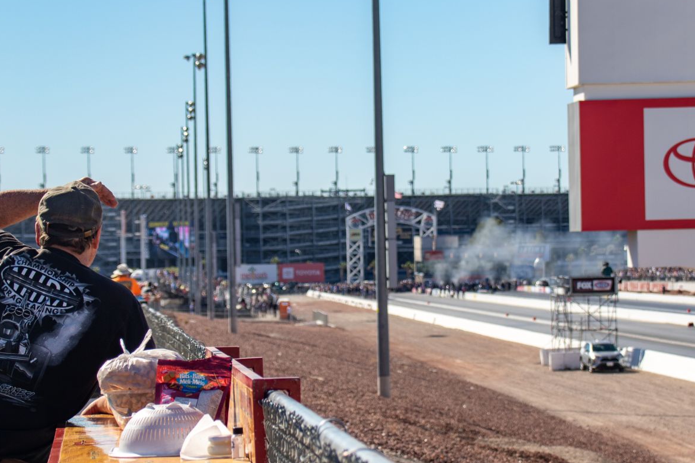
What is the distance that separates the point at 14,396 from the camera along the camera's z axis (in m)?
3.36

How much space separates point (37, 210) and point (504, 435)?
49.3ft

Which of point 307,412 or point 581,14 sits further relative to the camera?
point 581,14

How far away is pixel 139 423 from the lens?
2895mm

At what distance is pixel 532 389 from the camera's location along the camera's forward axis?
3216 cm

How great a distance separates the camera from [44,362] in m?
3.38

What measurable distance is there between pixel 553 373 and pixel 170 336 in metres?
32.9

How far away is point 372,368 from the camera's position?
29.0 meters

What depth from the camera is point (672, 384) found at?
33463mm

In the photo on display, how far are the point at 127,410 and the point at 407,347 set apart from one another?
45055 millimetres

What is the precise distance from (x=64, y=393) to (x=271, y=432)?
3.37 feet

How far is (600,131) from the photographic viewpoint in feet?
43.3

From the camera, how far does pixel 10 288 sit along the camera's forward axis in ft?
11.3

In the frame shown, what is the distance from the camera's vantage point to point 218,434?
2872 millimetres

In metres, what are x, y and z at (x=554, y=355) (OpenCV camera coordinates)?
(8.80, 5.28, 39.18)

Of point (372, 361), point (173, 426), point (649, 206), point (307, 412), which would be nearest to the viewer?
point (307, 412)

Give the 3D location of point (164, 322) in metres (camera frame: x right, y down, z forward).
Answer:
(-1.50, 0.75, 7.61)

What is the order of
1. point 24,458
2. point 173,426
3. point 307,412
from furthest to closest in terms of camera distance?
point 24,458 > point 173,426 > point 307,412

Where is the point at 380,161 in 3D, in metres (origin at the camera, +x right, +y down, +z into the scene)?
(0.73, -1.56, 20.71)

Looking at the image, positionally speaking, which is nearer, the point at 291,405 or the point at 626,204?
the point at 291,405

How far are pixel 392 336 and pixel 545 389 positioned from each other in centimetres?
2412

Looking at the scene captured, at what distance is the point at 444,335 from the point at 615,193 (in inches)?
1716
